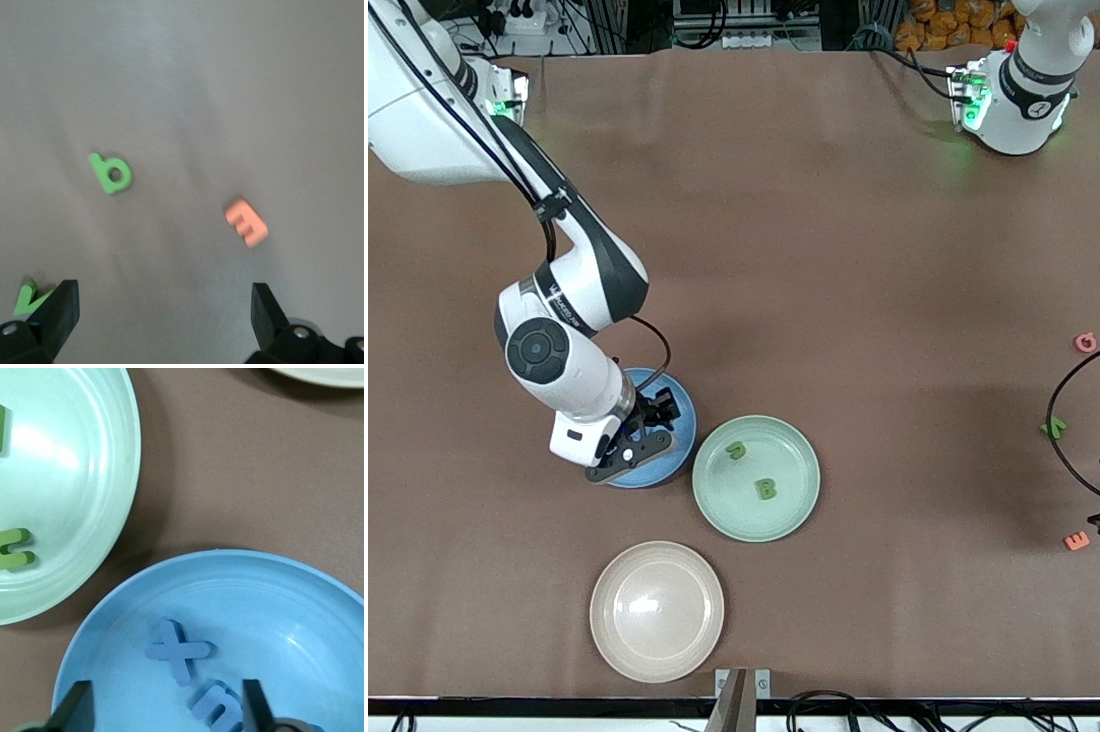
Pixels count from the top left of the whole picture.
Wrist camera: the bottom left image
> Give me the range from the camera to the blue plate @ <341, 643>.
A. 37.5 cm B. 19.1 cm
B. 19.1 cm
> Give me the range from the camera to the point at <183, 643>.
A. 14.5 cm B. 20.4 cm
B. 20.4 cm
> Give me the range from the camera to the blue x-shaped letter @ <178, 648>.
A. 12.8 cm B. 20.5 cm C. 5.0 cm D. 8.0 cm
B. 20.5 cm
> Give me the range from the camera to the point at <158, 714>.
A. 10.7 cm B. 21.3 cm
B. 21.3 cm
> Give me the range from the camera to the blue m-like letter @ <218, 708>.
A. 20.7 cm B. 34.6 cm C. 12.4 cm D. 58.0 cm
A. 20.7 cm
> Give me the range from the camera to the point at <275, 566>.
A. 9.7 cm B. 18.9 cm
B. 18.9 cm
